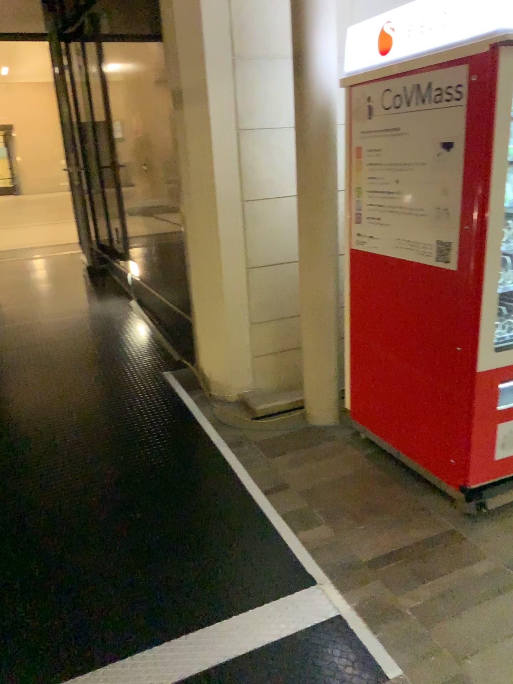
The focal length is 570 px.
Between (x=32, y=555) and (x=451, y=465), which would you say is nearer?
(x=32, y=555)

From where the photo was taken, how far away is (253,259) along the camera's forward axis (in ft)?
11.5

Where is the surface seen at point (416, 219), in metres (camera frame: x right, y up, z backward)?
(0.68, 0.48, -2.38)

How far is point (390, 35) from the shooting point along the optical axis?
93.1 inches

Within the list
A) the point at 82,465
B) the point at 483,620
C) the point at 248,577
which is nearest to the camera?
the point at 483,620

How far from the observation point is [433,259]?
92.1 inches

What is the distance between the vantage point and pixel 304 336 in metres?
3.17

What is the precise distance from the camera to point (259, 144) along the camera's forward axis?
3328 millimetres

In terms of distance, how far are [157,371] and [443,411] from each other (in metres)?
2.03

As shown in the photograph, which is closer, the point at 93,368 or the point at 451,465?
the point at 451,465

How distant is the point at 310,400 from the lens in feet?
10.8

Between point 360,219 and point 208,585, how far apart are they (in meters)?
1.77

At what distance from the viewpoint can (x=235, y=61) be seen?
3.14 meters

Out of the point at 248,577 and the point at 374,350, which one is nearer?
the point at 248,577

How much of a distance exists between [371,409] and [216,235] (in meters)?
1.35

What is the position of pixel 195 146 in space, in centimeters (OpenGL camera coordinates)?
(-35, 108, -325)

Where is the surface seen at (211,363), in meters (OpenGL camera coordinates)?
(-0.29, -0.19, -3.70)

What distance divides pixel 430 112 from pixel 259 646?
2007 mm

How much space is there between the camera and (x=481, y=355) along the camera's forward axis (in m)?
2.22

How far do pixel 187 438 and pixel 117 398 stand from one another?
0.66 m

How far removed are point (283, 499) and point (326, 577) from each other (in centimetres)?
55

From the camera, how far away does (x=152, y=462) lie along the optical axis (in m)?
2.82

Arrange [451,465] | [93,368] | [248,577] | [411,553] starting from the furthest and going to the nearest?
1. [93,368]
2. [451,465]
3. [411,553]
4. [248,577]
